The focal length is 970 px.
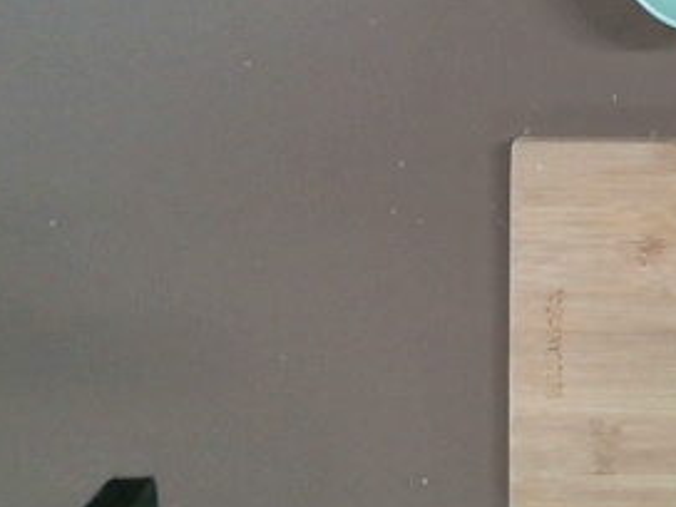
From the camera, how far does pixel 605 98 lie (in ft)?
1.747

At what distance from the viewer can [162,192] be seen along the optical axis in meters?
0.605

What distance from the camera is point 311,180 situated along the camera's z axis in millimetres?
583

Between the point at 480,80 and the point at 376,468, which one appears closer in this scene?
the point at 480,80

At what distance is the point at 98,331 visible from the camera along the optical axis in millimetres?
638

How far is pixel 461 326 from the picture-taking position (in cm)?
58.7

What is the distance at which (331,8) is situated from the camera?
55.3 cm

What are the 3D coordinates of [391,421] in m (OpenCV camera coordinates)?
(0.035, 0.103, 0.613)

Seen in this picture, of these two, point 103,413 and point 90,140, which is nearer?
point 90,140

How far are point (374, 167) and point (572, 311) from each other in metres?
0.145

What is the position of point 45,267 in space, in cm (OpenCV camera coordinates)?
(-17.5, 0.6, 63.3)

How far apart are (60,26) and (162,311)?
181 mm

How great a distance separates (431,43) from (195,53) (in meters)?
0.139

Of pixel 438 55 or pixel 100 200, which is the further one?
pixel 100 200

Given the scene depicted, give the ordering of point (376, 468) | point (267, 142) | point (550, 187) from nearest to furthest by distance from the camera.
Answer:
point (550, 187) < point (267, 142) < point (376, 468)

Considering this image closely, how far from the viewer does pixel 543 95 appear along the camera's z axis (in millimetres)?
540

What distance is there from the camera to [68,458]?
665 millimetres

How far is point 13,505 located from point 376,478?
23.7cm

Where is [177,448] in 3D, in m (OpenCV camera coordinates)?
(-0.097, 0.121, 0.649)

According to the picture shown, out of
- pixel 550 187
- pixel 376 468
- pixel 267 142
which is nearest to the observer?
pixel 550 187

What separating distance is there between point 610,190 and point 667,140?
0.044 metres

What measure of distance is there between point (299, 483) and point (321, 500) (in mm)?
18

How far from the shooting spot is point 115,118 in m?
0.599
